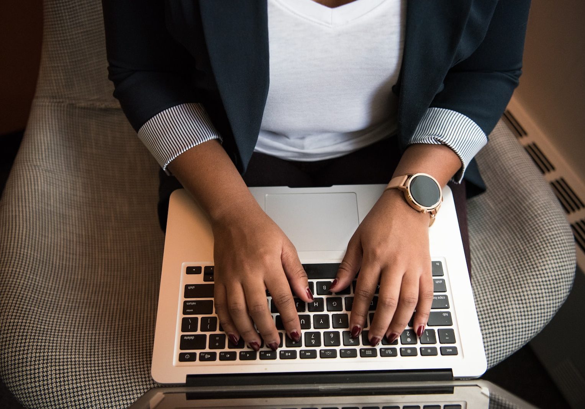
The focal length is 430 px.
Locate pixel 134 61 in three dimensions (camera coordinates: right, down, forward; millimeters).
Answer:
(-238, -215, 646)

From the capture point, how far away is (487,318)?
0.73 meters

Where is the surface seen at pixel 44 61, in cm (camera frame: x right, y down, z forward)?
(-55, -32, 95)

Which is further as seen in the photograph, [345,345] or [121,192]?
[121,192]

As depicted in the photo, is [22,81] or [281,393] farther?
[22,81]

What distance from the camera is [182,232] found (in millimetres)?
667

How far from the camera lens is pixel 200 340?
23.2 inches

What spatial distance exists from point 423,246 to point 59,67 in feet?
2.79

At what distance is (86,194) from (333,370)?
615mm

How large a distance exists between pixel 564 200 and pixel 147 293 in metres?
1.02

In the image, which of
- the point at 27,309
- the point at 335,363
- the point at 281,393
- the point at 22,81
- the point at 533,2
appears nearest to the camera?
the point at 281,393

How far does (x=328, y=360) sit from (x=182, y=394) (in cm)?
20

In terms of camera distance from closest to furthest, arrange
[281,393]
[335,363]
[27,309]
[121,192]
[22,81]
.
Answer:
[281,393] → [335,363] → [27,309] → [121,192] → [22,81]

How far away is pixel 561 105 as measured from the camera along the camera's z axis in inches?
42.4

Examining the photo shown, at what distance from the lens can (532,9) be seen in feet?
3.61

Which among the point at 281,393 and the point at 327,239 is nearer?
the point at 281,393

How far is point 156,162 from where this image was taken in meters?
0.95

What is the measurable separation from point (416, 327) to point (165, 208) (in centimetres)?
46

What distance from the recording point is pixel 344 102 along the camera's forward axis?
67 cm

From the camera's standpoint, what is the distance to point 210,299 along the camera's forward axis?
0.61 metres

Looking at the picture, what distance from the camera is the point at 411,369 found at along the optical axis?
57 centimetres

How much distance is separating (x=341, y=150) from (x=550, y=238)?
0.40 metres

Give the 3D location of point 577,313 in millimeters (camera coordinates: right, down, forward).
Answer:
(680, 259, 1021)
